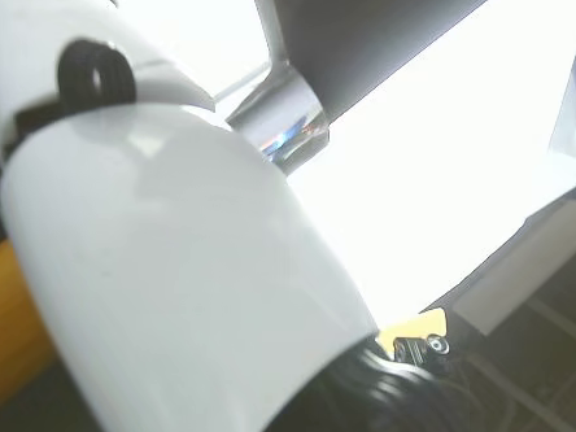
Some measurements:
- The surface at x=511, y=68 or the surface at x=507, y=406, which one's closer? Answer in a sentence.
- Of the surface at x=507, y=406 and the surface at x=511, y=68, the one in front from the camera's view is the surface at x=511, y=68.
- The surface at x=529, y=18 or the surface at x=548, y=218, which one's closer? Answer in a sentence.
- Of the surface at x=548, y=218 and the surface at x=529, y=18, the one in front from the camera's view is the surface at x=529, y=18.
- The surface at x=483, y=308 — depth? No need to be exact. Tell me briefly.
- The surface at x=483, y=308 sits 1.9 m from the camera.
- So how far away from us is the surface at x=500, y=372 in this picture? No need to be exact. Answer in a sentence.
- The image puts the surface at x=500, y=372 at a depth of 2.1 m.
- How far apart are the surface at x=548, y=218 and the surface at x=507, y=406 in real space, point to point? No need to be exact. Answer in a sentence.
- The actual distance between the surface at x=548, y=218 and the surface at x=507, y=406 is close to 1.0 m.
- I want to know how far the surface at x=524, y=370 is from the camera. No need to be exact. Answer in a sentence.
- The z-distance from the camera to the surface at x=524, y=370 is 2.1 m.
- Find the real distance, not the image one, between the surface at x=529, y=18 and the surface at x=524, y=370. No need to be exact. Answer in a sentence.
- Measured point to point, the surface at x=529, y=18 and the surface at x=524, y=370 are 2.1 m apart.
